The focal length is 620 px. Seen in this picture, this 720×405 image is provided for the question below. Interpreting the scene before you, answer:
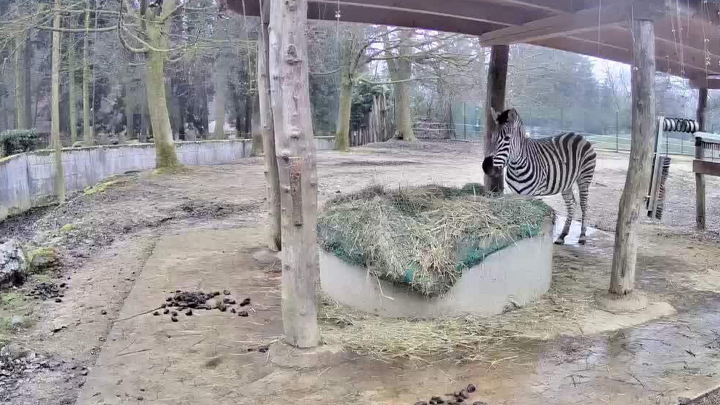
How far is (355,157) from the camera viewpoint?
18563 millimetres

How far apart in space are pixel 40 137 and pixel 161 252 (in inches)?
501

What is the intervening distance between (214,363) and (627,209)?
146 inches

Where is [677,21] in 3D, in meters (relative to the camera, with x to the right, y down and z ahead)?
(2.97, -1.69, 5.71)

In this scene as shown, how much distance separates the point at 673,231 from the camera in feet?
29.8

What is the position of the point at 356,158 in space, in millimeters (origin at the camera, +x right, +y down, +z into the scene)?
(-110, -1266, 18059)

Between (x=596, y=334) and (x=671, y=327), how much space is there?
2.39ft

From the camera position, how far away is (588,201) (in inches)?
484

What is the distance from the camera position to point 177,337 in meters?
4.73

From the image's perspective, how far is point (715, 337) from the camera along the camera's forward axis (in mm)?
4689

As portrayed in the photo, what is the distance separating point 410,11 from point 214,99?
21703 mm

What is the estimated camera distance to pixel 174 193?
12402mm

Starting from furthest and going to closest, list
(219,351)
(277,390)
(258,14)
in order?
(258,14) → (219,351) → (277,390)

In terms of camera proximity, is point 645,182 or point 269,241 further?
point 269,241

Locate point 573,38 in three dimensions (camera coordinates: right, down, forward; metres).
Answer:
(2.44, -1.87, 7.01)

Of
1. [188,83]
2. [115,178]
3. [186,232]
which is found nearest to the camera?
[186,232]

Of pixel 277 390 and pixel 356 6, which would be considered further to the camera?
pixel 356 6

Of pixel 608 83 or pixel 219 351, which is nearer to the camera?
pixel 219 351

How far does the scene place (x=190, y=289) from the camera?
5.89 metres

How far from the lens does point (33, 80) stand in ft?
82.2

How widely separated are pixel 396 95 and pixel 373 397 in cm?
2486

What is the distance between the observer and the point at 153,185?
13250 mm

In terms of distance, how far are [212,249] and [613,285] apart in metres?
4.63
